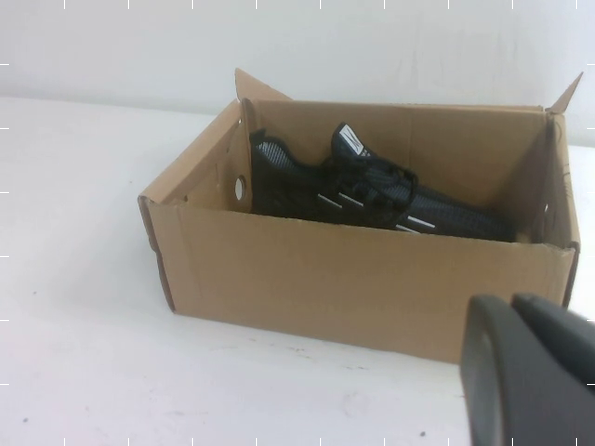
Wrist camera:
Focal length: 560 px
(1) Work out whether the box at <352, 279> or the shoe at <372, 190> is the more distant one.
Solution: shoe
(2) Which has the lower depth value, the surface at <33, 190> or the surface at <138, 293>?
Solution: surface at <138, 293>
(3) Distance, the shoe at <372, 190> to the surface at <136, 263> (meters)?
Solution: 0.256
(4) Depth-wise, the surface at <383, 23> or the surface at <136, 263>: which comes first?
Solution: surface at <136, 263>
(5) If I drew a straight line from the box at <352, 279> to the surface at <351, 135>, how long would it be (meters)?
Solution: 0.172
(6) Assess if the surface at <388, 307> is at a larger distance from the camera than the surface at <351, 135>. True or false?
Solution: false
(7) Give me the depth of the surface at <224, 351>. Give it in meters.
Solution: 0.471
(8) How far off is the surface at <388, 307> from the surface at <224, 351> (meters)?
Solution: 0.147
